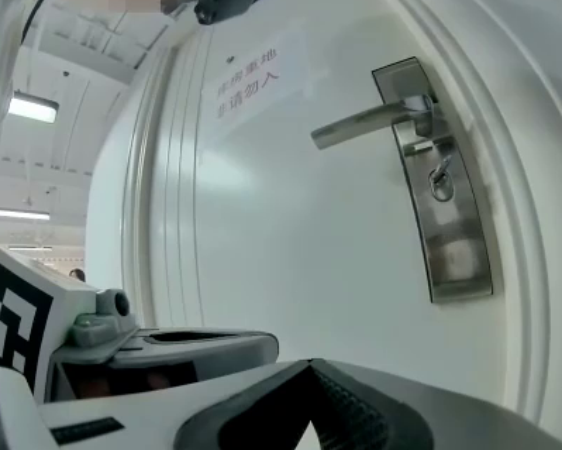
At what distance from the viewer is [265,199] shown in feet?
1.178

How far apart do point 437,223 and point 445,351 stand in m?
0.146

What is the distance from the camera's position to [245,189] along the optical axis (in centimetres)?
39.1

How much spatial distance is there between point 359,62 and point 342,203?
0.235 m

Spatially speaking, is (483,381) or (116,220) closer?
(483,381)

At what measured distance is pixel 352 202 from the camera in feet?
0.873

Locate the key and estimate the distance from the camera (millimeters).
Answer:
[440, 184], 196 millimeters

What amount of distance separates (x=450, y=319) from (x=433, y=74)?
311 mm

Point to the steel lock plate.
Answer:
(457, 236)

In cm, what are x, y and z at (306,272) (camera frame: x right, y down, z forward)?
(3.5, 6.8, 29.2)

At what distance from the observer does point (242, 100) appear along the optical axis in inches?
17.45

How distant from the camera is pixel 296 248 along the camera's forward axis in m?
0.309

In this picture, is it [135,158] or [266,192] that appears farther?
[135,158]

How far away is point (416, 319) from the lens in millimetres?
193

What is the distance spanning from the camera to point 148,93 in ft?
2.662

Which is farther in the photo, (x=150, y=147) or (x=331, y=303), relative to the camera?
(x=150, y=147)

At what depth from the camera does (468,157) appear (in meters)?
0.180

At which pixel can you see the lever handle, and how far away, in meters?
(368,124), 0.198 meters

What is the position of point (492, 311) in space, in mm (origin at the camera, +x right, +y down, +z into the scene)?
(216, 83, 143)

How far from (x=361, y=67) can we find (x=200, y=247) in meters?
0.450
